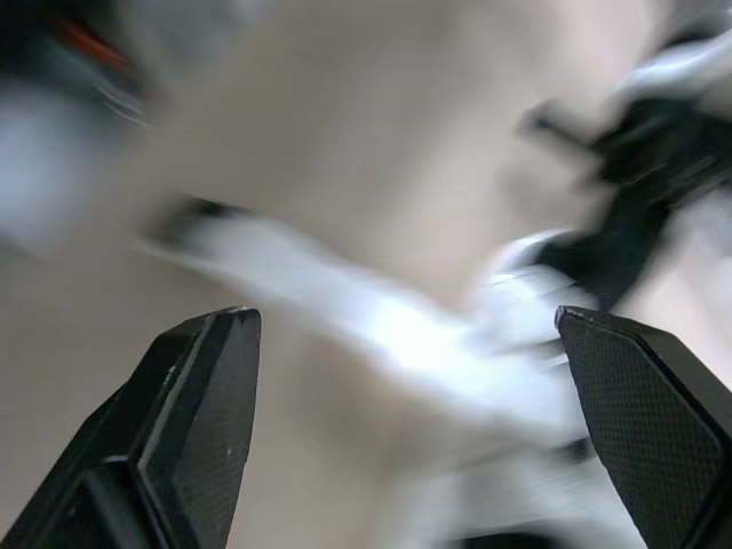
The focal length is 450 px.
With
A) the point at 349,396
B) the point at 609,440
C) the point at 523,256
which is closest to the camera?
the point at 609,440

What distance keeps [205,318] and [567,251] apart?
6.37 inches

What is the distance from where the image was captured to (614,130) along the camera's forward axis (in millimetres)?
197

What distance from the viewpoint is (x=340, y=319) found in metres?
0.151

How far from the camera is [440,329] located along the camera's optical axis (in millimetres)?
173

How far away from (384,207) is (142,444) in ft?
0.436

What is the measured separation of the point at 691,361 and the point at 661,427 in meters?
0.011

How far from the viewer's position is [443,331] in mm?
173

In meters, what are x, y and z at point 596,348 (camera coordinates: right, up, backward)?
(0.044, -0.014, -0.086)

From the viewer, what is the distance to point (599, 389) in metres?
0.085

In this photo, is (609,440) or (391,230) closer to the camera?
(609,440)

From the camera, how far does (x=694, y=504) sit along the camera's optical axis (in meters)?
0.061

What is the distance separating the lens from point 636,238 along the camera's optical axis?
183mm

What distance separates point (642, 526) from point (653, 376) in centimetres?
2.6

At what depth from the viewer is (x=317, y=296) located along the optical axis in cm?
14.8

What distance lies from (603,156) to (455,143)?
6.8cm

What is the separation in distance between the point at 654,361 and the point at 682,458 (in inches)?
0.56

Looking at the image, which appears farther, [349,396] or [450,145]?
[450,145]

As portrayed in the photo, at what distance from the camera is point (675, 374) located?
66 mm

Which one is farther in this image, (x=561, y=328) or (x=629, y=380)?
(x=561, y=328)

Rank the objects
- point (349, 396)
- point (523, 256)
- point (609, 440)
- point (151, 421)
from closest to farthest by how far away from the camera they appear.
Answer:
point (151, 421) → point (609, 440) → point (349, 396) → point (523, 256)

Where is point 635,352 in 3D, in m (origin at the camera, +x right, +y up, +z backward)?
(0.044, -0.013, -0.073)

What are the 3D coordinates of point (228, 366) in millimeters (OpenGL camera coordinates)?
(-24, -15, -76)
